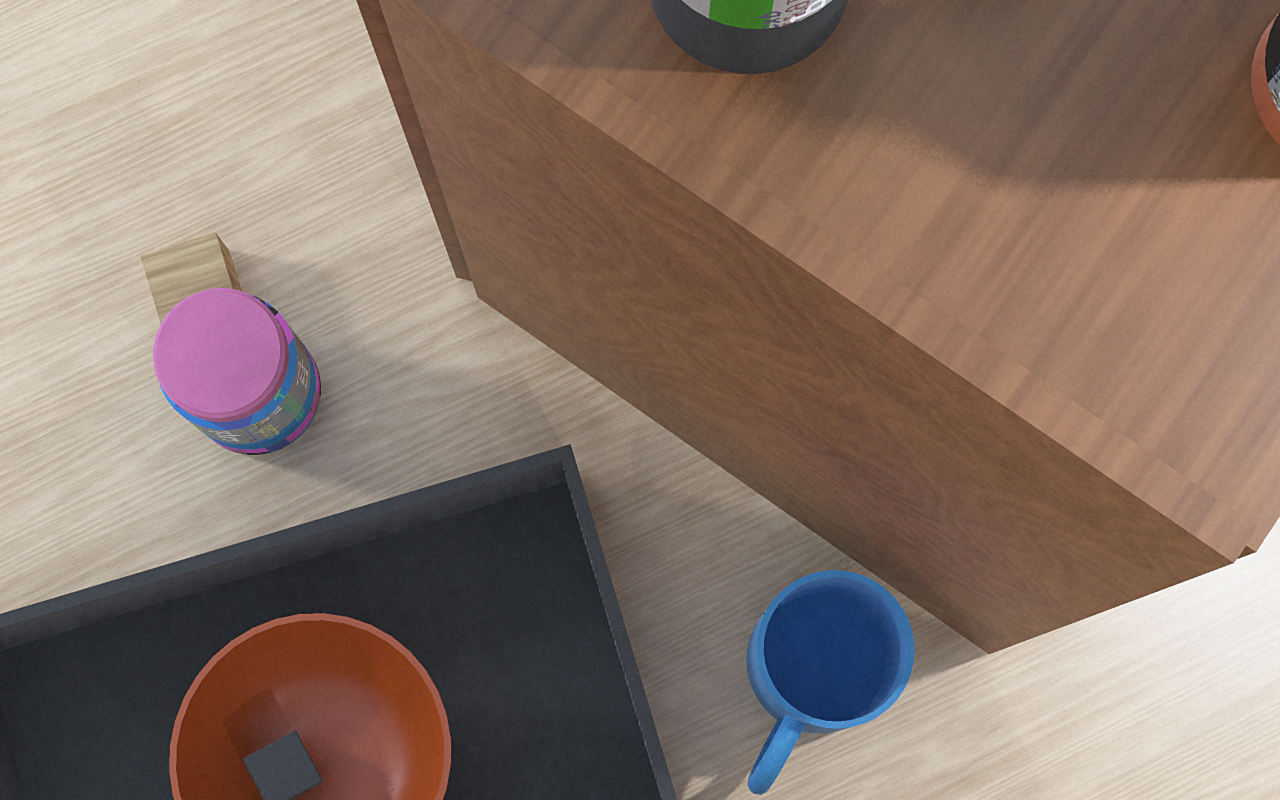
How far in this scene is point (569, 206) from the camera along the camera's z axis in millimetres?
774

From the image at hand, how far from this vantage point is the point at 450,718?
3.489 feet

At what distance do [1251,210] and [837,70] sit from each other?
0.415 ft

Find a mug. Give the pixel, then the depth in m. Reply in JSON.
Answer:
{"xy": [825, 661], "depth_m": 1.067}

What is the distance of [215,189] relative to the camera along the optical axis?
1.111 m

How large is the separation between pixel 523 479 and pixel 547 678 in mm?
102

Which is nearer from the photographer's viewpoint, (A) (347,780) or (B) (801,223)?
(B) (801,223)

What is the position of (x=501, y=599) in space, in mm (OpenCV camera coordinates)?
(-66, 96, 1073)

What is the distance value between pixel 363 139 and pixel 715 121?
492 millimetres

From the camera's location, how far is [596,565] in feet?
3.293

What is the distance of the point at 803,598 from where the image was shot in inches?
42.21

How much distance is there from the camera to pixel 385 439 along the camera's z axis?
42.89 inches

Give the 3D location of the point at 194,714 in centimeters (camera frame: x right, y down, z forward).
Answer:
(-20.0, 14.1, 100.1)

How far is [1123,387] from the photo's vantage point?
2.096ft

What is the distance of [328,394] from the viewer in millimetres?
1093

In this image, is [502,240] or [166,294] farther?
[166,294]

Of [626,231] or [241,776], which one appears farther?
[241,776]

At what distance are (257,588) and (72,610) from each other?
0.096 m
